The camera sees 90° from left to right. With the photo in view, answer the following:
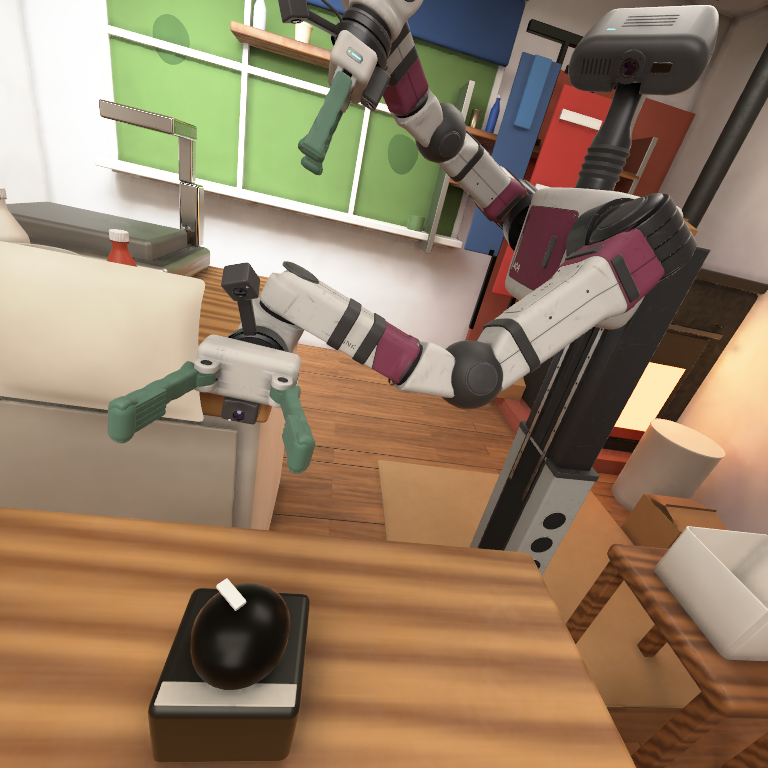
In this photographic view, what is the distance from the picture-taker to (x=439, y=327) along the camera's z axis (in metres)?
3.423

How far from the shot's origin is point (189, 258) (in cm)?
116.9

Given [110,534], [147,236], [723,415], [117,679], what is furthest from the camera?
[723,415]

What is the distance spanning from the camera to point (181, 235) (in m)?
1.219

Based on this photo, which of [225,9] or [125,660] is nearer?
[125,660]

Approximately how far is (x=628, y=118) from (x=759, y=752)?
1656 mm

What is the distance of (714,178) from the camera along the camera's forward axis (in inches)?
84.07

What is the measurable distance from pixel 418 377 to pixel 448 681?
1.078ft

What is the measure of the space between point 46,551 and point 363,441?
6.168 ft

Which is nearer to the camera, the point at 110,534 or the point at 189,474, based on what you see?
the point at 110,534

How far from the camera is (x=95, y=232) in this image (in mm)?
1002

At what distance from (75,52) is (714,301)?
161.53 inches

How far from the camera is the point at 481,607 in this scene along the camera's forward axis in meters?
0.497

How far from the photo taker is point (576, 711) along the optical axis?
412 mm

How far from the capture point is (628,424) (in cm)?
249.7

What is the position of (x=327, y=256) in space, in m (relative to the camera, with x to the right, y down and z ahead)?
(-0.451, -1.018, 3.066)

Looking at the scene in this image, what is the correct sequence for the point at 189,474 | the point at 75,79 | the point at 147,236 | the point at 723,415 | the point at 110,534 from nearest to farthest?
1. the point at 110,534
2. the point at 189,474
3. the point at 147,236
4. the point at 723,415
5. the point at 75,79

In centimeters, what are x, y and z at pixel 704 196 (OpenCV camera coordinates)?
(181.6, -106.2, 217.6)

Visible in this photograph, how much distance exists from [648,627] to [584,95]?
282.6 centimetres

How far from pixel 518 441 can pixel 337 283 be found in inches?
97.93

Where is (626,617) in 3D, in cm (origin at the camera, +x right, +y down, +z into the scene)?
(100.2, 96.5, 158.6)

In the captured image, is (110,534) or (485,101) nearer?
(110,534)

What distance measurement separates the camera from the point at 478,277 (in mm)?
3245
